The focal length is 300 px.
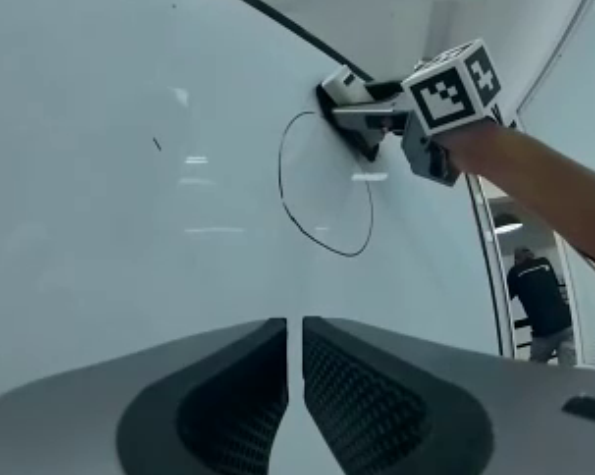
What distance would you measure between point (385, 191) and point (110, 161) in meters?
0.351

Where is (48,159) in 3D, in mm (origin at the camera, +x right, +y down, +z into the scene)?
(-163, -44, 154)

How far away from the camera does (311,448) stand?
23.5 centimetres

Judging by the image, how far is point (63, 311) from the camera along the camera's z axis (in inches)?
5.93

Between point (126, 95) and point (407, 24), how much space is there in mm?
2543

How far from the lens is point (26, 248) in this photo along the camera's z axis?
141mm

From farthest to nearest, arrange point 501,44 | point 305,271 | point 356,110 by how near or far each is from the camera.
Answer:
point 501,44 → point 356,110 → point 305,271

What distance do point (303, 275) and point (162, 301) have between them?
0.430ft

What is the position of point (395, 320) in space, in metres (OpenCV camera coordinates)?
(0.121, 0.106, 0.363)

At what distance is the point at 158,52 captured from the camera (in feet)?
0.714

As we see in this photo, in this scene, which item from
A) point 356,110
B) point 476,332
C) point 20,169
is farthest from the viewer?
point 476,332

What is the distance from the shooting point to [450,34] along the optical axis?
2053 mm

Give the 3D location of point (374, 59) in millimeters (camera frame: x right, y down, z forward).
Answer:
(708, -1588, 2320)

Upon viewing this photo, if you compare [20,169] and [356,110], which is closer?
[20,169]

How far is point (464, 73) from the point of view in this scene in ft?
0.732

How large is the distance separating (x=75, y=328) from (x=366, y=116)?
1.123 feet

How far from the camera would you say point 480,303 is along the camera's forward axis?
58.8cm

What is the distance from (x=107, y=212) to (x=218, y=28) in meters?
0.237

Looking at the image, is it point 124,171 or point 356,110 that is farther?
point 356,110

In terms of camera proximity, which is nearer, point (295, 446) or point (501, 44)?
point (295, 446)

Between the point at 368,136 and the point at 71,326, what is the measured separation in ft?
1.205

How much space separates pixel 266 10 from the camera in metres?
0.327

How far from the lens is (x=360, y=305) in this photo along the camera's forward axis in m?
0.325
